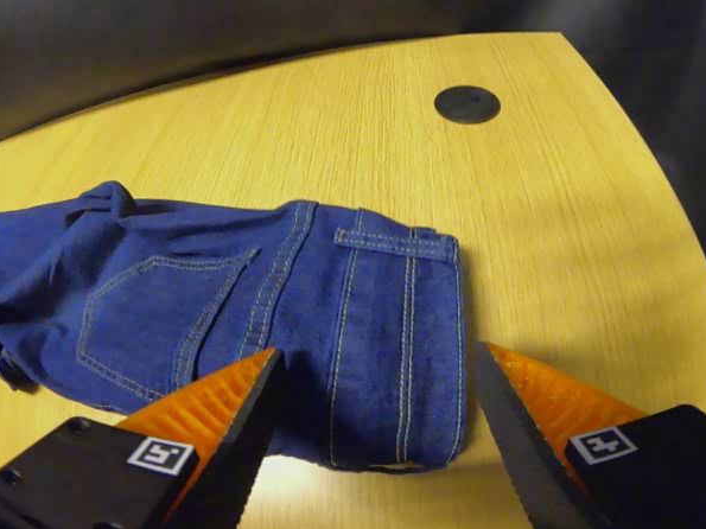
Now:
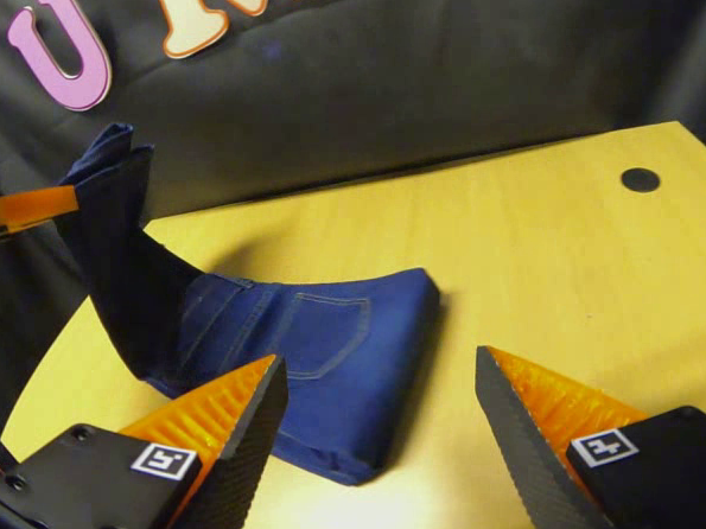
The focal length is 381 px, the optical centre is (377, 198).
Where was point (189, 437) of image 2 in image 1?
on the gripper
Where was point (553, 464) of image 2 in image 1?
on the gripper
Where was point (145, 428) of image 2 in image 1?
on the gripper
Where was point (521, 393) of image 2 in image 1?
on the gripper
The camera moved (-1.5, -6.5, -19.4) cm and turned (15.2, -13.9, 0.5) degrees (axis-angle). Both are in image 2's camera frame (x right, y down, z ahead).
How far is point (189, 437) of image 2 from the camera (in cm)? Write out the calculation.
Same point in image 1: it moves with the camera, so can't triangulate
Depth by eye ≈ 7.9 cm
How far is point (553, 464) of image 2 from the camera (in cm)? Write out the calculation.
Same point in image 1: it moves with the camera, so can't triangulate
Depth by eye ≈ 6.4 cm
